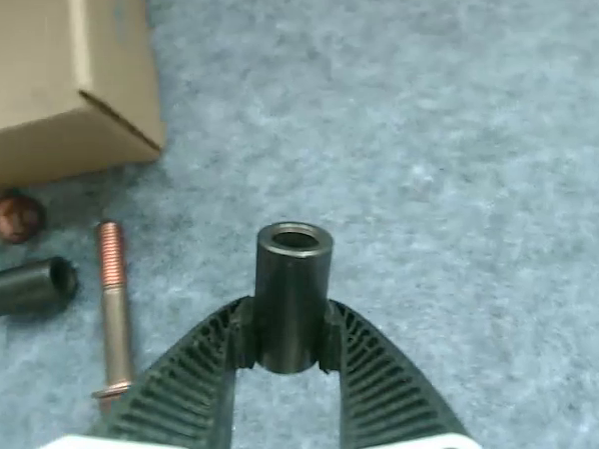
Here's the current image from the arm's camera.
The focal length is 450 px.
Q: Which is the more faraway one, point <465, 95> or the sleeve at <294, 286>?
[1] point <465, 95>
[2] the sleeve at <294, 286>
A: 1
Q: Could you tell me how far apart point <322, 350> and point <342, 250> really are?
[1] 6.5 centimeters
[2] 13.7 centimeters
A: 1
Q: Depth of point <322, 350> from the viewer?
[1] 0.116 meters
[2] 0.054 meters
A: 1
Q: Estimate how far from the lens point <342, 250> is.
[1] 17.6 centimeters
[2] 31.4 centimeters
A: 1
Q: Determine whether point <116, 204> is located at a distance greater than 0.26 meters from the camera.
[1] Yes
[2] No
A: 2
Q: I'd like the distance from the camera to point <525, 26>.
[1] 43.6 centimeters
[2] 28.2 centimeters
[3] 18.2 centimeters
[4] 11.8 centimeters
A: 3
